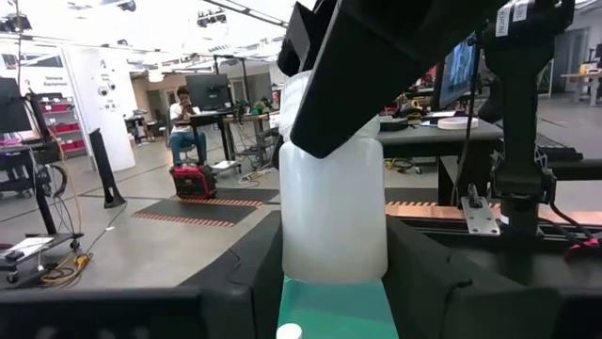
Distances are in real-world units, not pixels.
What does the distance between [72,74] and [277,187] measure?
298.4 centimetres

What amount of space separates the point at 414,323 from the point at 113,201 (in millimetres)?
4141

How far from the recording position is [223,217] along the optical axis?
2909 mm

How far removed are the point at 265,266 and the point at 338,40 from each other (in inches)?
2.22

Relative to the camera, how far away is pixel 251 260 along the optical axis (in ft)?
0.228

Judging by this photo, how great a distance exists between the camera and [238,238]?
244.4 cm

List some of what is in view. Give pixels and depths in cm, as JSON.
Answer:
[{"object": "white translucent medicine bottle", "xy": [331, 207], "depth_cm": 8.6}, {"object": "table", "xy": [216, 114], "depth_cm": 387.4}]

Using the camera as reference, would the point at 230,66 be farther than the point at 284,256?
Yes

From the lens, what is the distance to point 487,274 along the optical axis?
63 millimetres

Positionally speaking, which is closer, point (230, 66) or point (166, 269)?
point (166, 269)

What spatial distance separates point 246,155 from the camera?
435.1 centimetres

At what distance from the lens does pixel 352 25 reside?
0.073 meters

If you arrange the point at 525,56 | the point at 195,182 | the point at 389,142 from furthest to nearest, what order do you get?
the point at 195,182 → the point at 389,142 → the point at 525,56

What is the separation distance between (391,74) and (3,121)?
301.7 cm

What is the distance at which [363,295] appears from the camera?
15.99 inches

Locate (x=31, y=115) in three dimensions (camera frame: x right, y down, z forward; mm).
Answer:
(-2140, -447, 2368)

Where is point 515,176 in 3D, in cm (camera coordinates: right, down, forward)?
(33.7, 0.7, 47.8)

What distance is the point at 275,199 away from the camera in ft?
10.516
